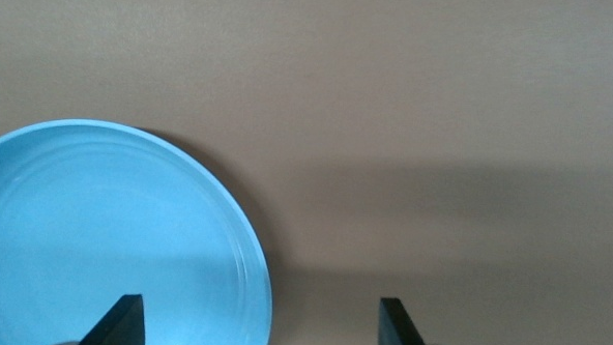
| claw tip to the blue plate at pixel (x=83, y=213) distance | 13.7 cm |
